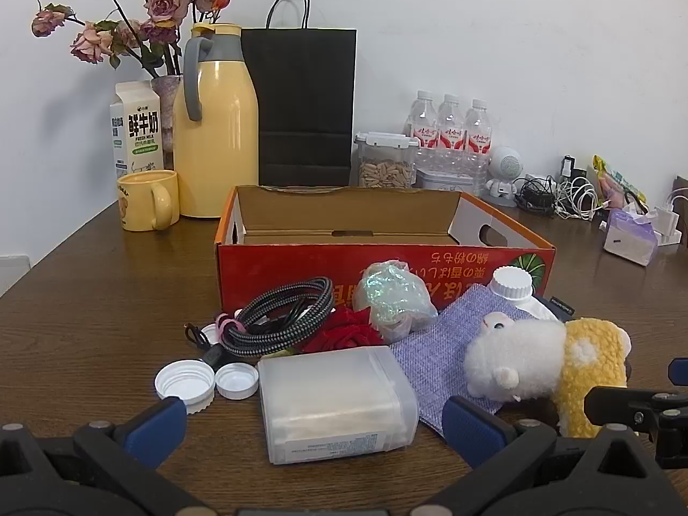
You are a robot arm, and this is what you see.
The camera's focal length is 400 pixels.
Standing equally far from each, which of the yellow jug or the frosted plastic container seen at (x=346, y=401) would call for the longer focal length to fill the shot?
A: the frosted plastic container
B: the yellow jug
A: the frosted plastic container
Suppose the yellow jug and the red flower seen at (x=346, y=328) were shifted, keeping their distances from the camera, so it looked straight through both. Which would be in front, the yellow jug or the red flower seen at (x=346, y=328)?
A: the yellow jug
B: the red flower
B: the red flower
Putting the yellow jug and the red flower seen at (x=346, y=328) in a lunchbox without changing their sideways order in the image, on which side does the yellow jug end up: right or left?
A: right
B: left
B: left
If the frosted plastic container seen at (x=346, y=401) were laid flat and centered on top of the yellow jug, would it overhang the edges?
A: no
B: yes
A: no
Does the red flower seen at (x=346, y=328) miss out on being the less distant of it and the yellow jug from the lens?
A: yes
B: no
B: no
